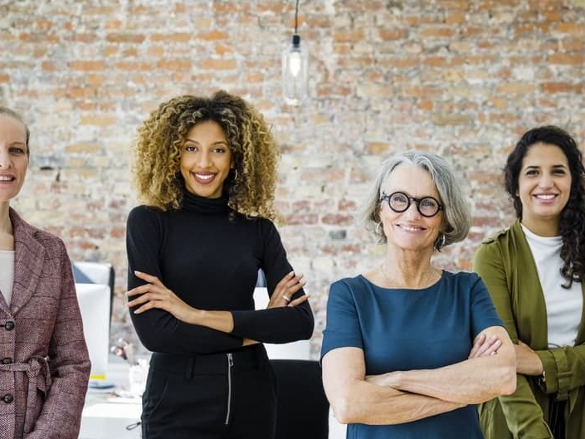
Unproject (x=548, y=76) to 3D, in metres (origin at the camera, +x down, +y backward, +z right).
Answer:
(-0.86, -4.94, 1.54)

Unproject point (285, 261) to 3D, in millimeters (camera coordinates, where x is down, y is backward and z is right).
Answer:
(138, -2764, -20)

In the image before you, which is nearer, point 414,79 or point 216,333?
point 216,333

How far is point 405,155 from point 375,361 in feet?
1.83

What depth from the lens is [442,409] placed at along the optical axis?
2024 millimetres

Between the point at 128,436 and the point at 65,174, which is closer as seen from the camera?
the point at 128,436

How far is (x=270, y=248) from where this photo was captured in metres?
2.71

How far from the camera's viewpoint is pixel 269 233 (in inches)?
107

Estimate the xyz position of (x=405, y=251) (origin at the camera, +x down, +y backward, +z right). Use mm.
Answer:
(85, -2194, 296)

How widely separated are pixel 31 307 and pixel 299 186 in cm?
294

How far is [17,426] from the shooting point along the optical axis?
237 centimetres

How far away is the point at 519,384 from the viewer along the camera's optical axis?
7.89 feet

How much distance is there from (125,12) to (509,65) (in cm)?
241

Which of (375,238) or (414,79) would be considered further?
(414,79)

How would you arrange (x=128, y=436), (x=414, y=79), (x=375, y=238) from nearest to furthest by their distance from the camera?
1. (x=375, y=238)
2. (x=128, y=436)
3. (x=414, y=79)

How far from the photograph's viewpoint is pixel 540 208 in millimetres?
2654

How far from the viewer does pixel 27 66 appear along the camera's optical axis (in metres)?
5.55

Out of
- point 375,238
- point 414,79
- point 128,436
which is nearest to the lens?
point 375,238

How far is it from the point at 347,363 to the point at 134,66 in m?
3.78

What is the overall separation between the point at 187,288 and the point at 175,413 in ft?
1.20

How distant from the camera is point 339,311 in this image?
213 cm

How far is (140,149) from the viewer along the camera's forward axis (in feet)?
8.96

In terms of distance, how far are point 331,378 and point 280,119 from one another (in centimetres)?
335
